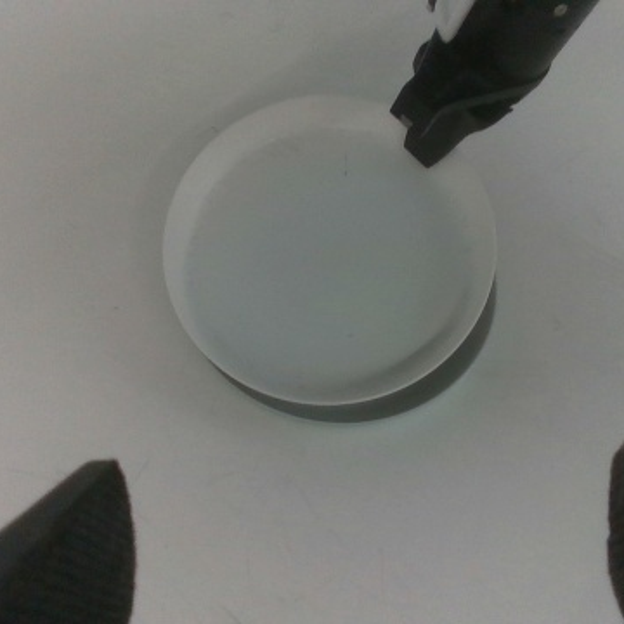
> how much do we shift the wrist sideways to center the fingers on the white bowl at <325, 260>
Answer in centimeters.
From here, 1.9 centimetres left.
> What's the camera depth reading for the white bowl at <325, 260> (centimeters)?
50.0 centimetres.
